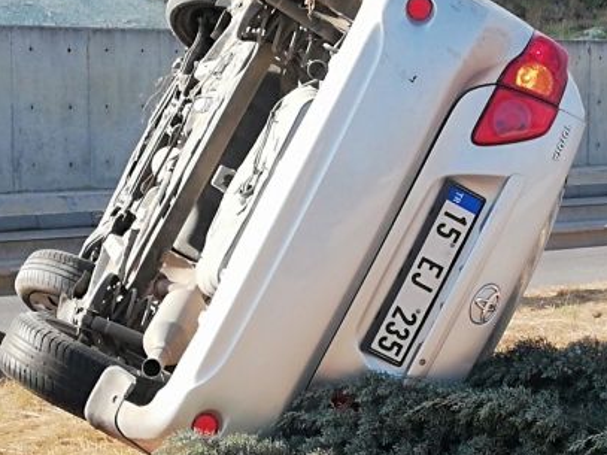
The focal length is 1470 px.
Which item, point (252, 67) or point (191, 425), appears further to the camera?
point (252, 67)

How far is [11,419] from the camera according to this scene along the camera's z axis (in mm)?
6338

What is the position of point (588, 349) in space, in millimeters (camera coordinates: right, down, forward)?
(961, 413, 4915)

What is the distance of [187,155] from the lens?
5.89 metres

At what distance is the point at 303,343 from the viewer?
461 cm

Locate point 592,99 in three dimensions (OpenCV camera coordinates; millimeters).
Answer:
(4363, -1937, 22037)

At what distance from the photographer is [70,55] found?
57.3 ft

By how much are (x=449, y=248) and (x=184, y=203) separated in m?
1.36

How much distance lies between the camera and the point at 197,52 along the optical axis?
22.7 feet

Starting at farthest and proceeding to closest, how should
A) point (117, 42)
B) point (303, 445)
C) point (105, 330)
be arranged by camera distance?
point (117, 42) > point (105, 330) > point (303, 445)

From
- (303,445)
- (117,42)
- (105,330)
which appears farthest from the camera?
(117,42)

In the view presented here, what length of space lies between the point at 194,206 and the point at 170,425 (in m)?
1.41

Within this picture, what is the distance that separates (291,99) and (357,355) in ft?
3.85

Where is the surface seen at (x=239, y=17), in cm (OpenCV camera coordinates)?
(-27, -90, 634)

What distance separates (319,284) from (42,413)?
226 centimetres

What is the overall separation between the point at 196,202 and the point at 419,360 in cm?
139

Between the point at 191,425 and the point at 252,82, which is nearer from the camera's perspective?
the point at 191,425

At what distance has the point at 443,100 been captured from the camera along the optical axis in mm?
4774

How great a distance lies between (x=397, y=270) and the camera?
4.73 meters

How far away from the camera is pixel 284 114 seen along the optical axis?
537 centimetres

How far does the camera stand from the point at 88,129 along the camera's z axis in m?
17.6

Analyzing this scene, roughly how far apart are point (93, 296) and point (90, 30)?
12.4 metres
